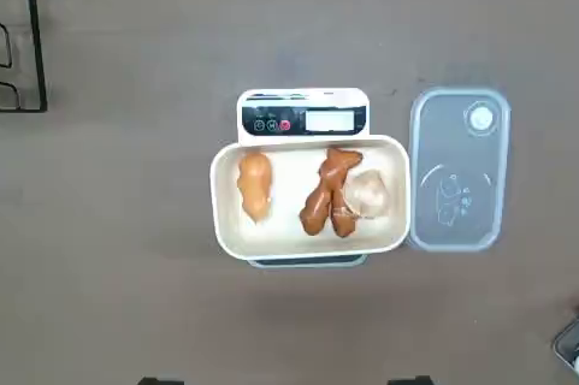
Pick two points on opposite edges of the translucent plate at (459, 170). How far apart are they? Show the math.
Real size ≈ 19.3 cm
Opposite edges: (459, 88), (459, 250)
Apparent size = 250 − 88 = 162 px
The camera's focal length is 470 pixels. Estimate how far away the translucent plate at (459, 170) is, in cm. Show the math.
Distance = focal length × real size ÷ apparent size = 470 × 19.3 ÷ 162 = 56.0 cm
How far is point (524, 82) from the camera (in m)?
0.535
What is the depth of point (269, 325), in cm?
59.5
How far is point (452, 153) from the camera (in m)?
0.551
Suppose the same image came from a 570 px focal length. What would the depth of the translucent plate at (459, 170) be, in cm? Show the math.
Distance = focal length × real size ÷ apparent size = 570 × 19.3 ÷ 162 = 67.9 cm
